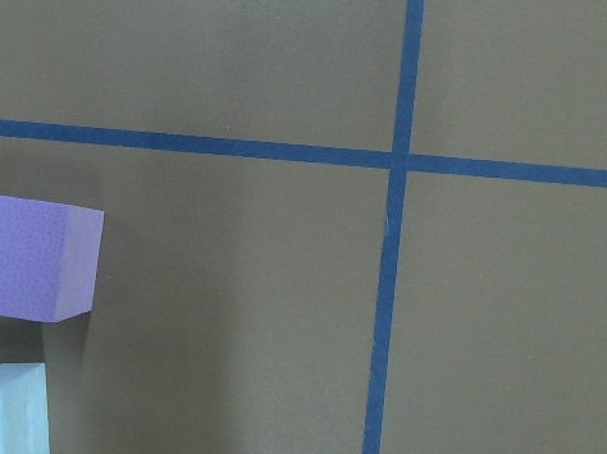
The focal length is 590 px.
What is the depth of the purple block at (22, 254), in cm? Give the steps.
Actual size ≈ 5.9 cm
Endpoints: (13, 316), (30, 200)
Apparent size = sqrt((30 - 13)^2 + (316 - 200)^2) = 117 px
Depth = focal length * actual size / apparent size = 590 * 5.9 / 117 = 29.8 cm
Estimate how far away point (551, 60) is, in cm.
34.4
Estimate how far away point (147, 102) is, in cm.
35.5
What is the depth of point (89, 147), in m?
0.357
